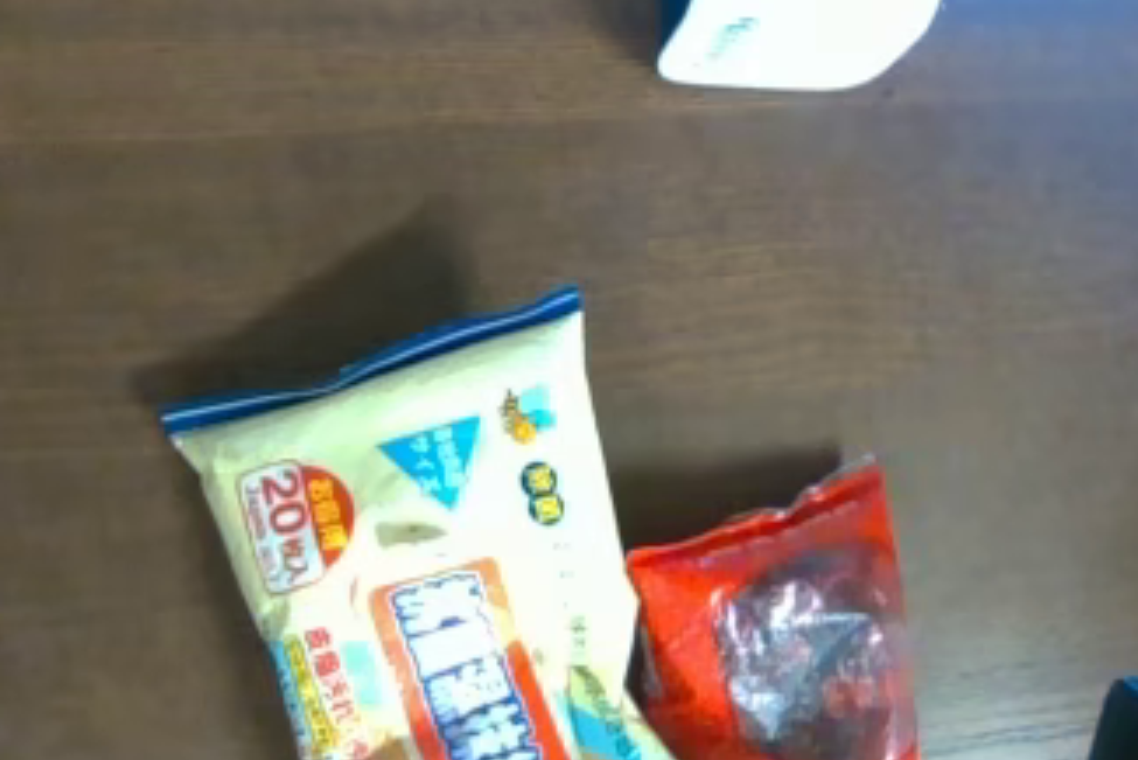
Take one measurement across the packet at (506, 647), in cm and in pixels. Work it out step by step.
Physical size: about 11.1 cm
Opposite edges: (295, 722), (632, 603)
Size in the image = sqrt((632 - 295)^2 + (722 - 603)^2) = 357 px
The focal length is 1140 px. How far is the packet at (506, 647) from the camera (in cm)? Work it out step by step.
Distance = focal length * physical size / size in the image = 1140 * 11.1 / 357 = 35.4 cm
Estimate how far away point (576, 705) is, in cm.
36.0
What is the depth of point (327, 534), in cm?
34.9
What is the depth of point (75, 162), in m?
0.38
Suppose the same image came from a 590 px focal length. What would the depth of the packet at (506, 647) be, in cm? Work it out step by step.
Distance = focal length * physical size / size in the image = 590 * 11.1 / 357 = 18.3 cm
